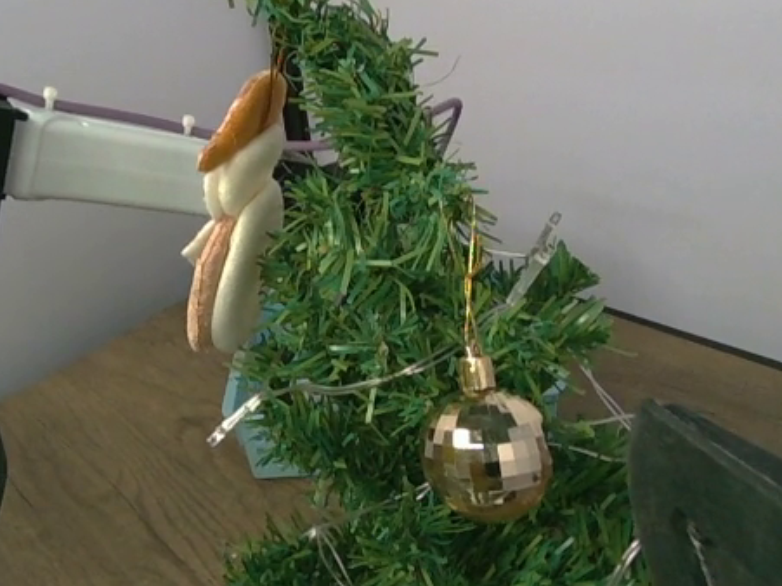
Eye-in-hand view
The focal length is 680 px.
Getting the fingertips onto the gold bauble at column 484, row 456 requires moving 4.7 cm right, 7.0 cm down and 6.6 cm forward.
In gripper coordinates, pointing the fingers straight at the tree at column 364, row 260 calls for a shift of 1.8 cm right and 4.2 cm down.
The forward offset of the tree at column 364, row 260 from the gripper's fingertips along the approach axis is 12.5 cm.
